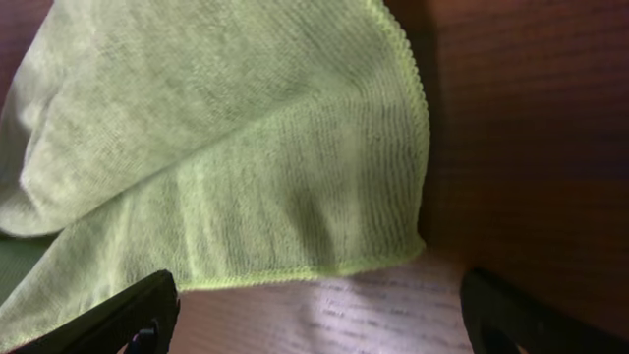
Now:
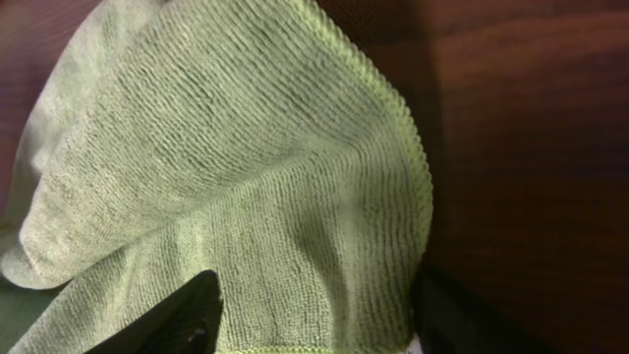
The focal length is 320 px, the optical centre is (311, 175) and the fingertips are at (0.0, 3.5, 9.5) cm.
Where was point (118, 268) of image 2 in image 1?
[117, 209]
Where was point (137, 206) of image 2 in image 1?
[145, 142]
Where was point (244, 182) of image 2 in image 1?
[248, 119]
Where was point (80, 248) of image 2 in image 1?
[86, 187]
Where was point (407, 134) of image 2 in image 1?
[406, 66]
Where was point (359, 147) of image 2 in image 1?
[360, 83]
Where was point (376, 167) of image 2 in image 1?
[377, 102]
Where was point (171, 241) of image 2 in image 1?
[172, 180]
